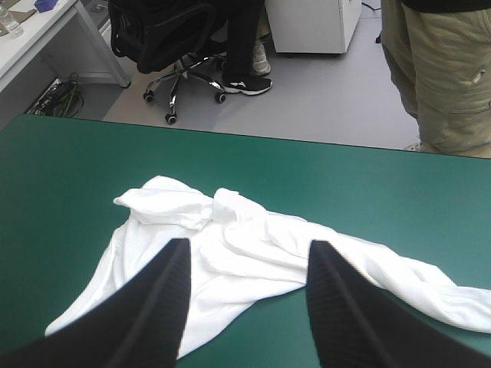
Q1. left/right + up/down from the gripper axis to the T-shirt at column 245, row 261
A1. Left: 0.001 meters / down: 0.243 meters.

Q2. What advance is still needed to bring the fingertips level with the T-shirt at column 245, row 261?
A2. Approximately 0.349 meters.

